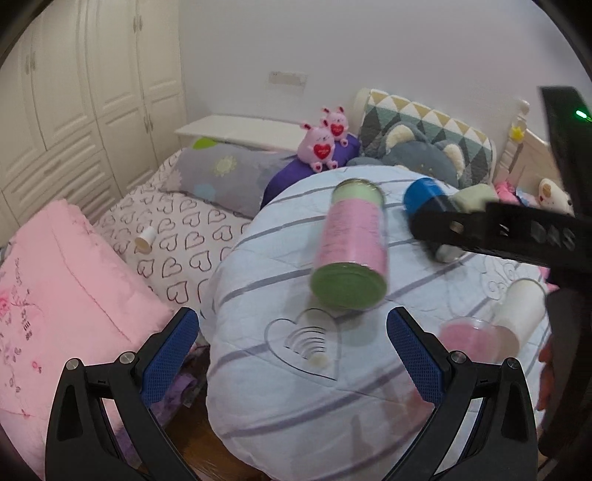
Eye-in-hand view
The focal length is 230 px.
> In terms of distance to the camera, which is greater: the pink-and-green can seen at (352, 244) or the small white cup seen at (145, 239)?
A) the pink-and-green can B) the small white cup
B
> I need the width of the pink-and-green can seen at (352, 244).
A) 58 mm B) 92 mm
A
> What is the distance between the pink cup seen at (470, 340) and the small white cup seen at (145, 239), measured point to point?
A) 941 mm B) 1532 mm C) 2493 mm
A
